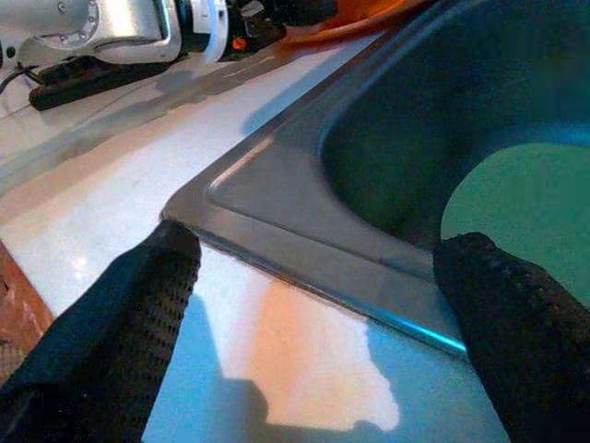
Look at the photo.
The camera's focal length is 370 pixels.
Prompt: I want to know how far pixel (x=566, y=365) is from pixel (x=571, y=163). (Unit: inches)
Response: roughly 14.2 inches

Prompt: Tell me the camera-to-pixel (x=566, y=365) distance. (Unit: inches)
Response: roughly 2.3 inches

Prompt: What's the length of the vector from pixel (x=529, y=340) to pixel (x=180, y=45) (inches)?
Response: roughly 10.8 inches

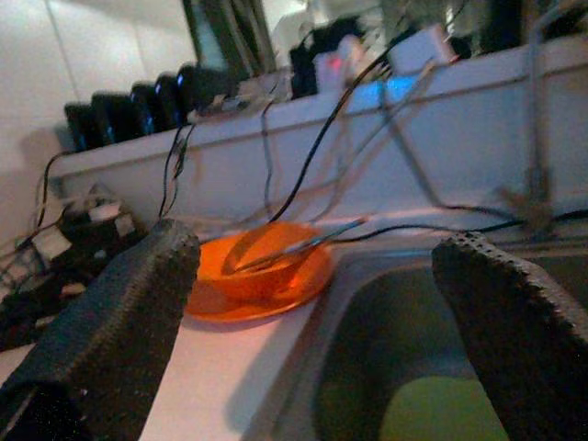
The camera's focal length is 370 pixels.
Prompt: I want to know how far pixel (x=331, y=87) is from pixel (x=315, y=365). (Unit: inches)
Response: roughly 16.8 inches

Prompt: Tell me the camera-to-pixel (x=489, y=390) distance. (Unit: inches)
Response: roughly 3.1 inches

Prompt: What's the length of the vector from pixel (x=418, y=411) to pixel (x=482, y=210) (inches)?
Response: roughly 10.7 inches

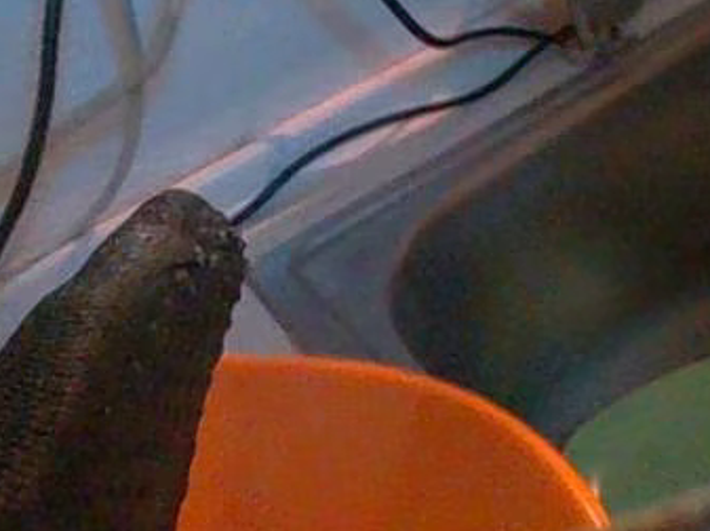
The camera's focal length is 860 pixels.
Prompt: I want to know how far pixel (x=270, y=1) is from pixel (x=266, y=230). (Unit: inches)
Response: roughly 5.0 inches

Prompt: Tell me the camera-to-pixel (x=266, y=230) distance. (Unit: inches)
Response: roughly 18.7 inches

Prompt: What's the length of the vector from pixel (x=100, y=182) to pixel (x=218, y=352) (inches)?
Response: roughly 15.4 inches

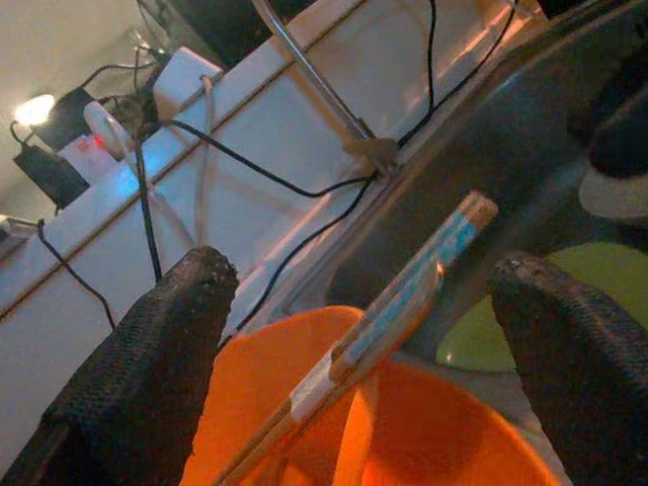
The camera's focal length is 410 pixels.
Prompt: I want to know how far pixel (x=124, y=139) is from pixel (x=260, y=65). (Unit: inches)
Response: roughly 7.4 inches

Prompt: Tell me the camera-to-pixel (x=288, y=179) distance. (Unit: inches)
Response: roughly 21.2 inches

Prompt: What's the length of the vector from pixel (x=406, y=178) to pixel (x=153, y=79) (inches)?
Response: roughly 12.8 inches

